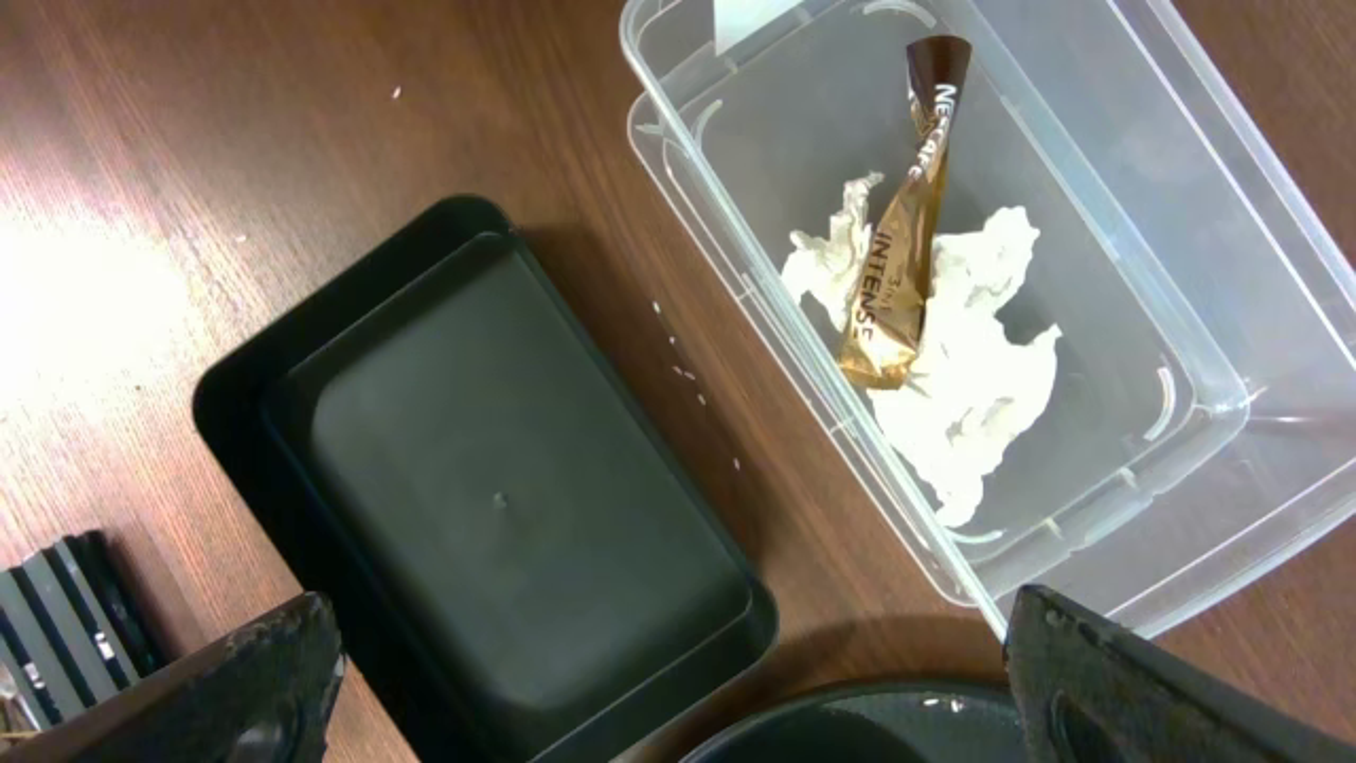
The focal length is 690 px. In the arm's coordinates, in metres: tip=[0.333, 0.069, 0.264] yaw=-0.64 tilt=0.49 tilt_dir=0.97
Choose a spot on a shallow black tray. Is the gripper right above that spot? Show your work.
Shallow black tray: at (473, 499)
Where the gripper would land: (687, 465)
Error right in the picture: about -0.114 m
Error up in the picture: about -0.020 m
Picture right, in the arm's axes = (cos(yaw), sin(yaw)) = (cos(-0.64), sin(-0.64)) = (0.802, -0.597)
Picture up, in the arm's axes = (-sin(yaw), cos(yaw)) = (0.597, 0.802)
Move = error right * picture right + error up * picture up = -0.114 * (0.802, -0.597) + (-0.020) * (0.597, 0.802) = (-0.103, 0.052) m
Target = tip + move = (0.333, 0.069) + (-0.103, 0.052) = (0.230, 0.121) m
Length of the move = sqrt((-0.103)^2 + 0.052^2) = 0.115 m
Lined up (within 0.02 m)? 0.115 >= 0.02, so no
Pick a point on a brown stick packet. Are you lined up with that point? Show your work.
Brown stick packet: at (882, 331)
Where the gripper would land: (687, 465)
Error right in the picture: about 0.094 m
Error up in the picture: about 0.068 m
Picture right, in the arm's axes = (cos(yaw), sin(yaw)) = (cos(-0.64), sin(-0.64)) = (0.802, -0.597)
Picture up, in the arm's axes = (-sin(yaw), cos(yaw)) = (0.597, 0.802)
Move = error right * picture right + error up * picture up = 0.094 * (0.802, -0.597) + 0.068 * (0.597, 0.802) = (0.116, -0.002) m
Target = tip + move = (0.333, 0.069) + (0.116, -0.002) = (0.449, 0.067) m
Length of the move = sqrt(0.116^2 + (-0.002)^2) = 0.116 m
Lined up (within 0.02 m)? 0.116 >= 0.02, so no
